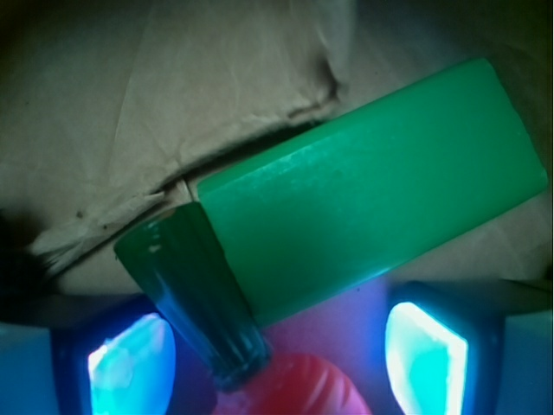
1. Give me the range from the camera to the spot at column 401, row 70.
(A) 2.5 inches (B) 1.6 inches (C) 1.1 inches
A
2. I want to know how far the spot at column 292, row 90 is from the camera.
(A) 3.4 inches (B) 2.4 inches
B
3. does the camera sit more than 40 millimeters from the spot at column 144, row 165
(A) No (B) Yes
B
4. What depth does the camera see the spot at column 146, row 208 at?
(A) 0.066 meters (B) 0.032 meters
A
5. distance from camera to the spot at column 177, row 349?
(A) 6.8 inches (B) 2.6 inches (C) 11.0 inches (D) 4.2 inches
B
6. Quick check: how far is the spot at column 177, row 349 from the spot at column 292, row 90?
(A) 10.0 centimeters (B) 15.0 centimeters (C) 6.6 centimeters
C
